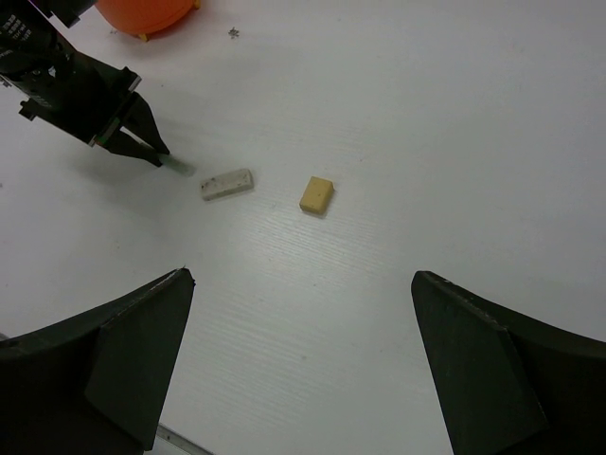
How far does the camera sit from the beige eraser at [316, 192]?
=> around 35.1cm
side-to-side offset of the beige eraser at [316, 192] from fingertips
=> right: 1.5cm
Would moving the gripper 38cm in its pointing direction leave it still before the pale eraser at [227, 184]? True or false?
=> false
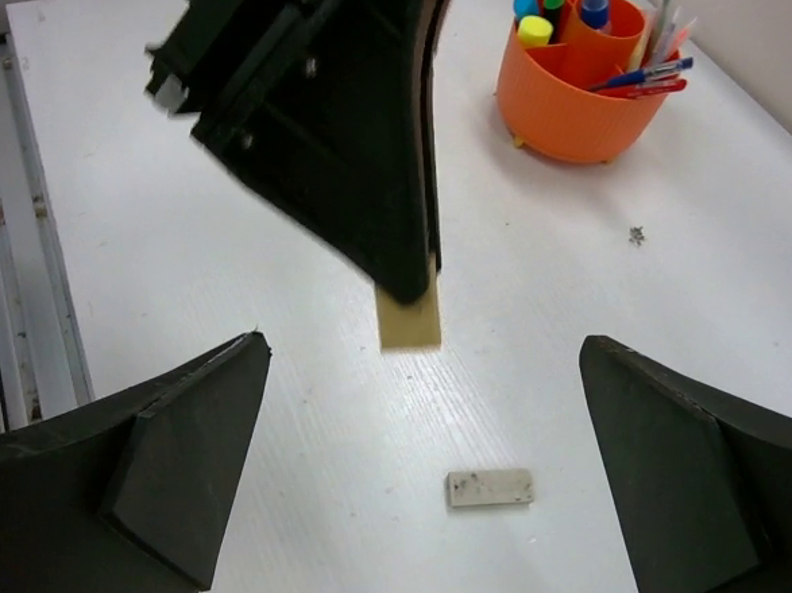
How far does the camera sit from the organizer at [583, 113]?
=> around 43.1cm
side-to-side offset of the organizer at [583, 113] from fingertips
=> right: 13.1cm
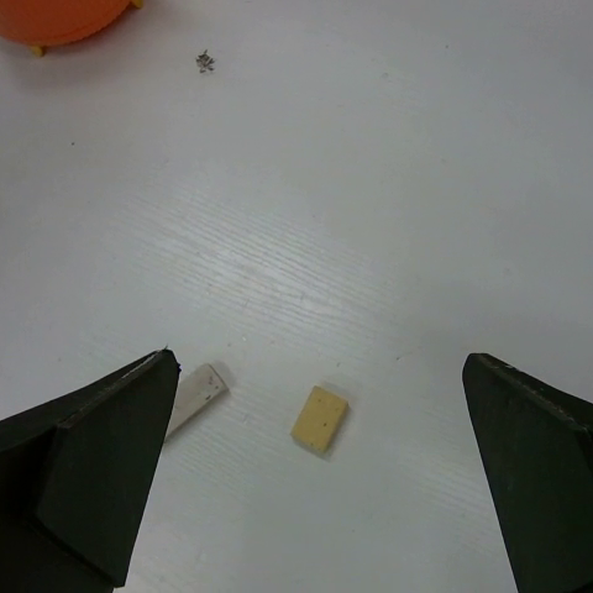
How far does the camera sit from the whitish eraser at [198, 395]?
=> around 28.6cm
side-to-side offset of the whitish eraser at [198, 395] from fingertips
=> left: 7.0cm
